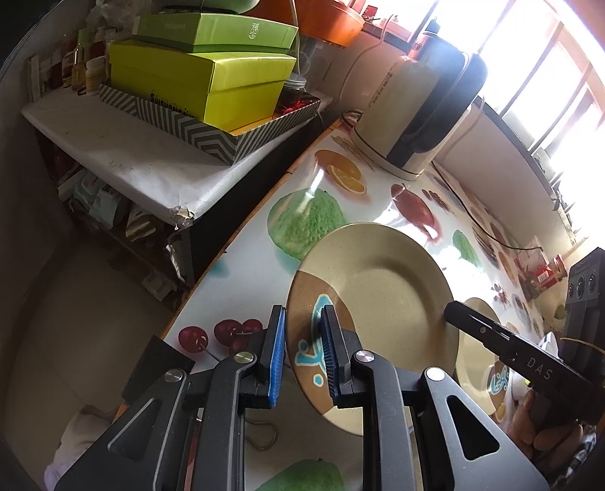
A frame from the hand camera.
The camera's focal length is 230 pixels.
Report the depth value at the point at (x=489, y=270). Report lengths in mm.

311 mm

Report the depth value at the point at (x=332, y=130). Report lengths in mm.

339 mm

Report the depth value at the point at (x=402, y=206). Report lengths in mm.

283 mm

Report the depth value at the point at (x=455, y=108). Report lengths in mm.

176 mm

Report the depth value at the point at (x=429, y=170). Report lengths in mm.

425 mm

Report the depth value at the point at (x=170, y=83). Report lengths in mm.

168 mm

